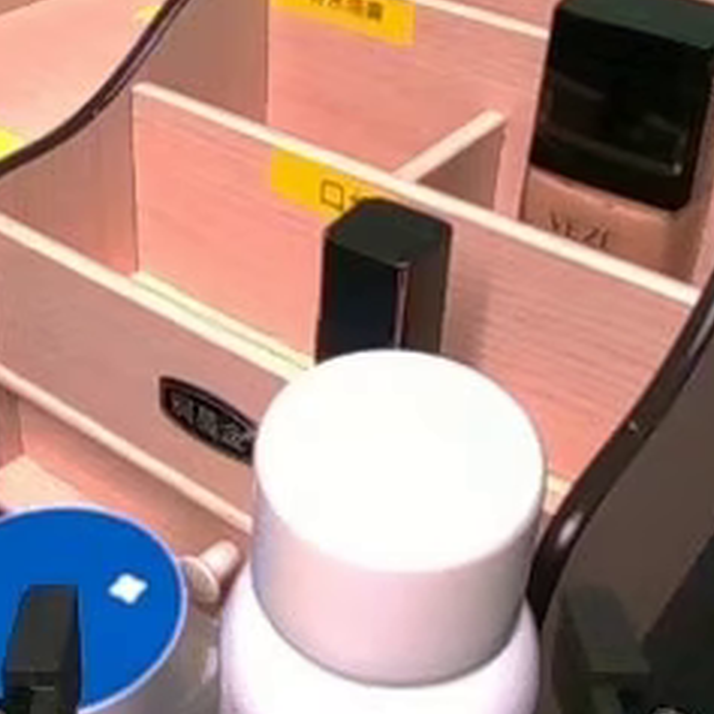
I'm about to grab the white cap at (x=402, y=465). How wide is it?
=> around 3.3 cm
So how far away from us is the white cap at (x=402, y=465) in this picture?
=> around 14.0 cm
